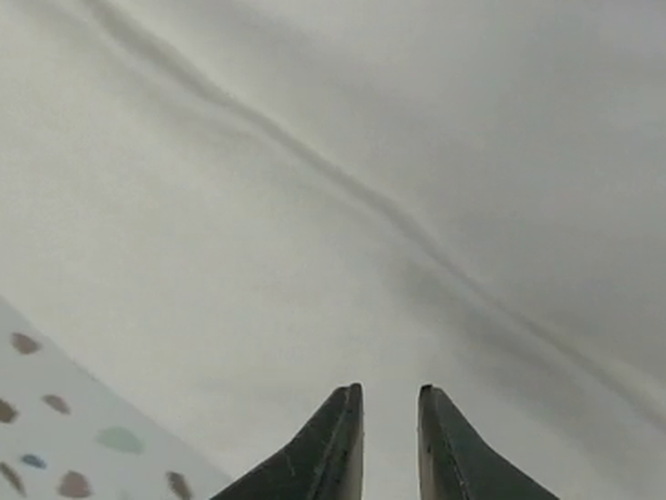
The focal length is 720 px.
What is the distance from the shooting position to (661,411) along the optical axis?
161mm

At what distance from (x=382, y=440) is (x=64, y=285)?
105mm

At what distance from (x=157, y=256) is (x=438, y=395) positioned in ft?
0.322

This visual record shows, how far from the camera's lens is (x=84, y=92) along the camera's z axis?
0.184 meters

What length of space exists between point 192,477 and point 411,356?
0.338 feet

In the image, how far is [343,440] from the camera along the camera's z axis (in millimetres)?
108

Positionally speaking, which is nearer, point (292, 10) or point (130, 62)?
point (292, 10)

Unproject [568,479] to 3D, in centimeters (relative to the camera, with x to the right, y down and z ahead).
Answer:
(6.2, 6.0, 18.0)

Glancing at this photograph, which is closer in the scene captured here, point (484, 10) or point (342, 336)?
point (484, 10)

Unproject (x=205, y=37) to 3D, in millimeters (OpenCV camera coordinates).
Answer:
(-28, -46, 164)

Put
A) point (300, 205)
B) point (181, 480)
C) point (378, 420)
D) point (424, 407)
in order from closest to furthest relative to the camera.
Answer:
point (424, 407) → point (300, 205) → point (378, 420) → point (181, 480)

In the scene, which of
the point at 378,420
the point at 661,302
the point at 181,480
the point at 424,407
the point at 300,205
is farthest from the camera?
the point at 181,480

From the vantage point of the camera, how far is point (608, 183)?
14.3 centimetres

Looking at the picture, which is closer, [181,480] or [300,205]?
[300,205]

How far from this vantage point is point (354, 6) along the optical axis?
0.486ft

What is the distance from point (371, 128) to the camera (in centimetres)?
15.8

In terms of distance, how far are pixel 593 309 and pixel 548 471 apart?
0.172ft

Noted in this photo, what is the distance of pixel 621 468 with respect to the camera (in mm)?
172

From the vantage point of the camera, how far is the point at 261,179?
0.577 feet

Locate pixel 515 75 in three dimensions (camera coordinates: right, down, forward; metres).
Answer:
(0.036, -0.034, 0.141)

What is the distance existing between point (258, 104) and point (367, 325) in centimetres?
6.0

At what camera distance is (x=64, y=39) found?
0.179 meters

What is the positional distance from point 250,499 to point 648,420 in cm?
11.6
